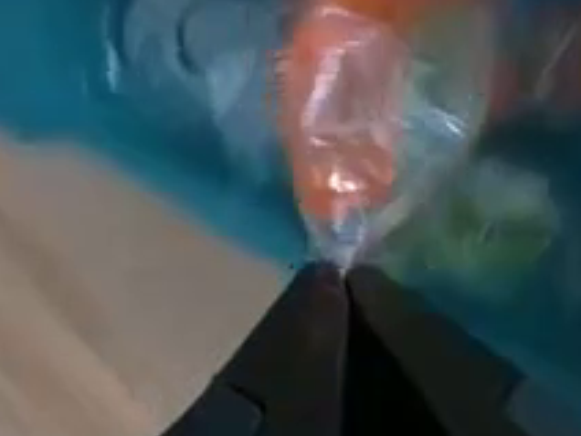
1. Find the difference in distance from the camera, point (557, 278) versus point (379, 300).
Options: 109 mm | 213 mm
109 mm
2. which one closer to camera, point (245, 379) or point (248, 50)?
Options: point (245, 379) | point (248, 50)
point (245, 379)
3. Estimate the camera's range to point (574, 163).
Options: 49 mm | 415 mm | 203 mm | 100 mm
203 mm
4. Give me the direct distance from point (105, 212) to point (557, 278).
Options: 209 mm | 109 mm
109 mm
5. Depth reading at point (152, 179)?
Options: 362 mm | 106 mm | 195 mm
195 mm
